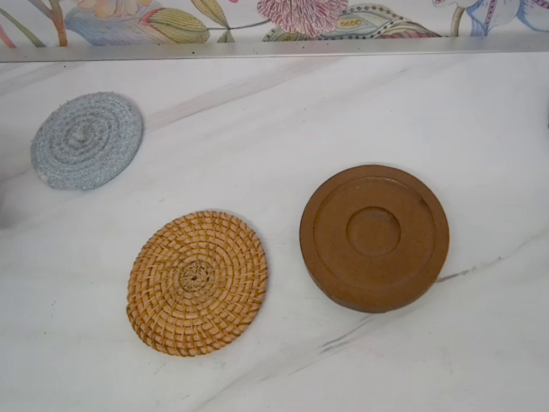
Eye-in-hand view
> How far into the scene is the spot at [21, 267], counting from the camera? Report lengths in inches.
13.0 inches
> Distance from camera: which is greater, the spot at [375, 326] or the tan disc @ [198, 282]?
the tan disc @ [198, 282]
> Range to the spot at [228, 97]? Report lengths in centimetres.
38.8 centimetres
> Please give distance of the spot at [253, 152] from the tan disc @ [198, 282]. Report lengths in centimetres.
12.1 centimetres
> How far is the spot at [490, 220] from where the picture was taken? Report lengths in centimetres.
27.4 centimetres
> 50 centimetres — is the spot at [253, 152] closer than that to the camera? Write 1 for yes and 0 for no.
1
